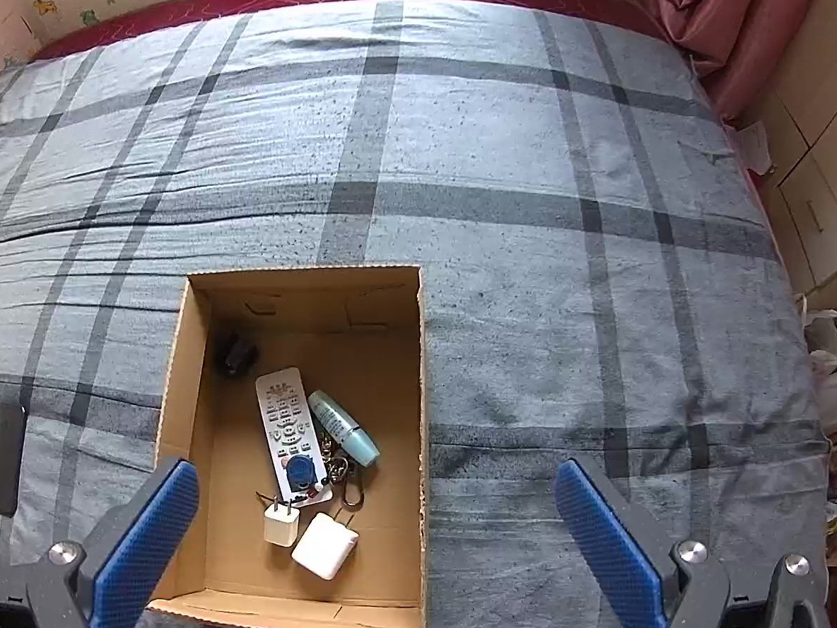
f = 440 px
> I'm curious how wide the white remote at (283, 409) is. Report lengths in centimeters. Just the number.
5
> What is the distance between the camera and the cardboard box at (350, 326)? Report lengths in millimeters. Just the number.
452
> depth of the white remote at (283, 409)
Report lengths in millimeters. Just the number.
405
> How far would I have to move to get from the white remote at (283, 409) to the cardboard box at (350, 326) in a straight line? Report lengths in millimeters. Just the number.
111
